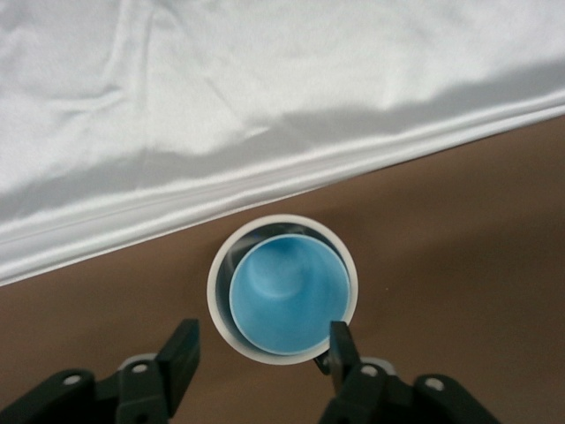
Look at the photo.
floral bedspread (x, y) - Not found
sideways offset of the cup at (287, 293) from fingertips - 1.2 centimeters to the right
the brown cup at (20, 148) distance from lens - No brown cup in this image
